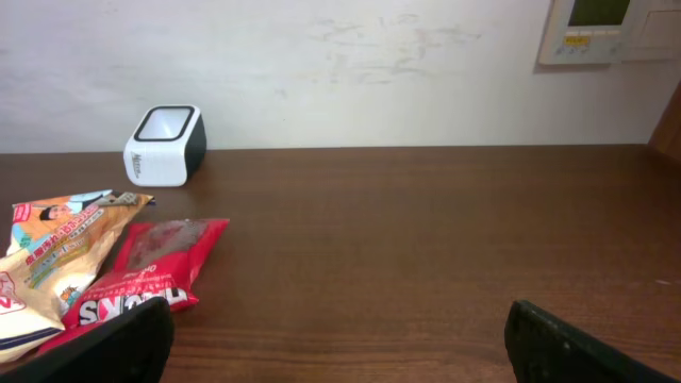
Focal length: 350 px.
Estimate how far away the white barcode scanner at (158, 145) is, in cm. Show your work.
Actual span: about 11.3 cm
Endpoints: (126, 145), (205, 145)
Apparent span = 205 - 126 = 79 px
Distance = focal length * actual span / apparent span = 350 * 11.3 / 79 = 50.1 cm
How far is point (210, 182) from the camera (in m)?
0.521
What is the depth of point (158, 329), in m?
0.088
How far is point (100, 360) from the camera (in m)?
0.067
